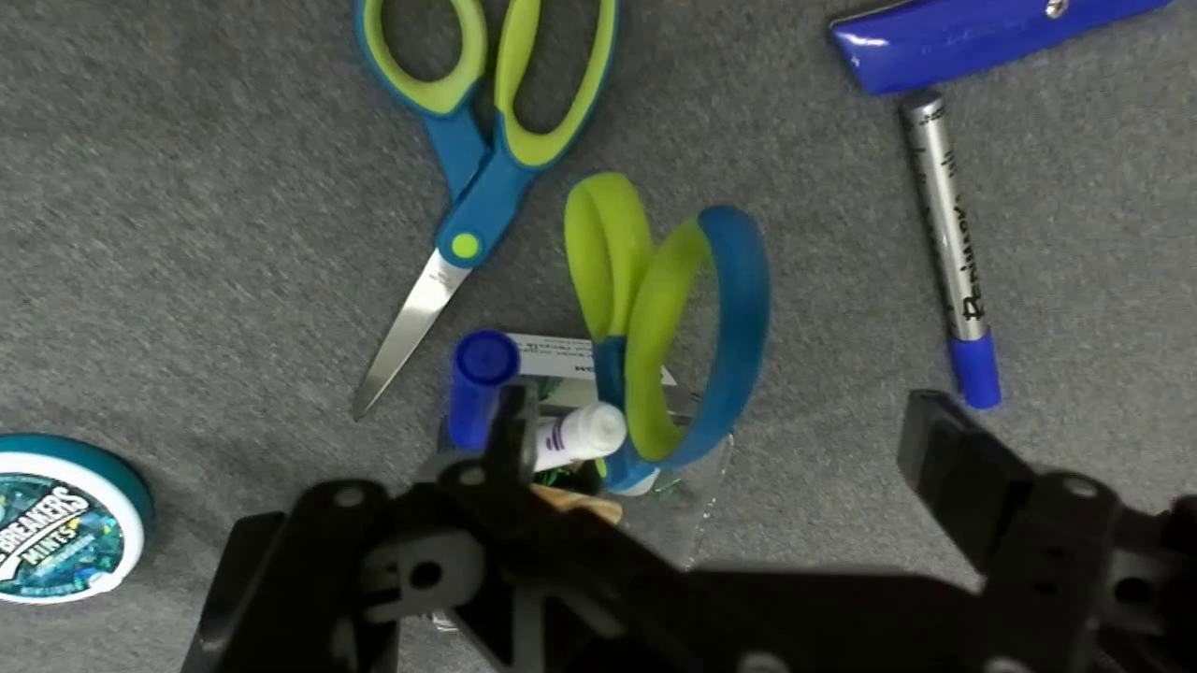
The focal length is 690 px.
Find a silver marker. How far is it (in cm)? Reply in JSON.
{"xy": [945, 206], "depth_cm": 28.9}
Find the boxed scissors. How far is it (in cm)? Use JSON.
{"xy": [743, 326], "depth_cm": 13.3}
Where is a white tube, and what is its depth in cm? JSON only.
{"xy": [579, 437], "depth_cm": 19.6}
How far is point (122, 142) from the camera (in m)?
0.23
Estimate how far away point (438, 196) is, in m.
0.26
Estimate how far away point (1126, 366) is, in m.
0.38
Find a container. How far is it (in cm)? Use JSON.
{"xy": [690, 515], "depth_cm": 35.9}
